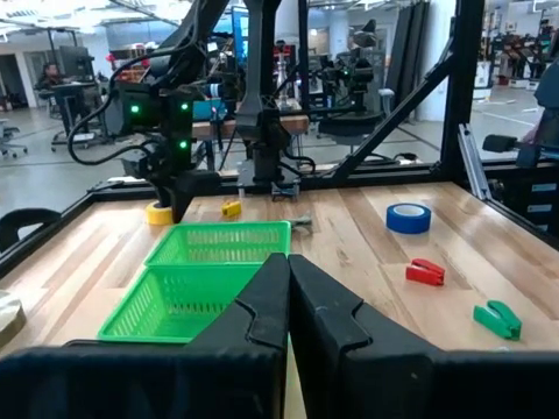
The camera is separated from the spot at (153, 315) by 37.4 centimetres.
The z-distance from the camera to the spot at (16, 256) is 52.5 centimetres.
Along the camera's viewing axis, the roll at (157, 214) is 63.2 centimetres out.
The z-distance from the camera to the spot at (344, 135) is 195.3 centimetres.
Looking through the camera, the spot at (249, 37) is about 68.2 centimetres away.
